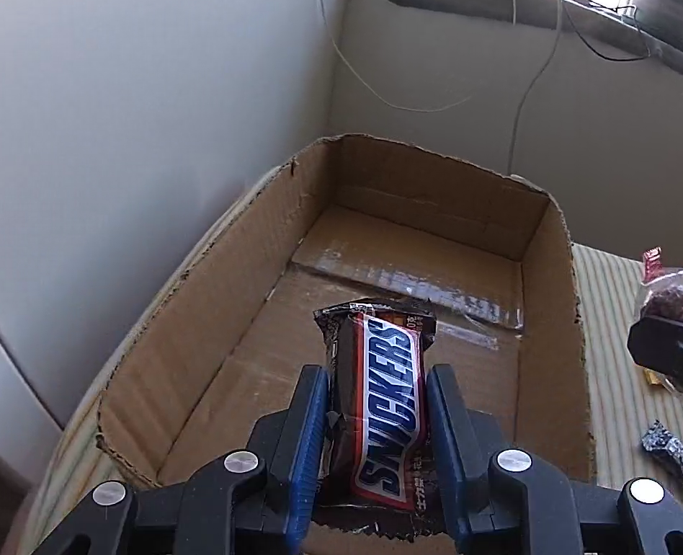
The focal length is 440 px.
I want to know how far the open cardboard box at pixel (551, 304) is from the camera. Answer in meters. It's roughly 0.231 meters from the lens.
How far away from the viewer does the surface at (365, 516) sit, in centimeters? 9.5 centimeters or so.
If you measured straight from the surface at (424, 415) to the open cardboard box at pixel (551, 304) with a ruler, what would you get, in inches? roughly 6.1 inches
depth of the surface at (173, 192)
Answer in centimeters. Somewhere near 28.5 centimeters.
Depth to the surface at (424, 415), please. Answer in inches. It's roughly 4.3 inches from the lens.
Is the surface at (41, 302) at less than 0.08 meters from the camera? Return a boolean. false
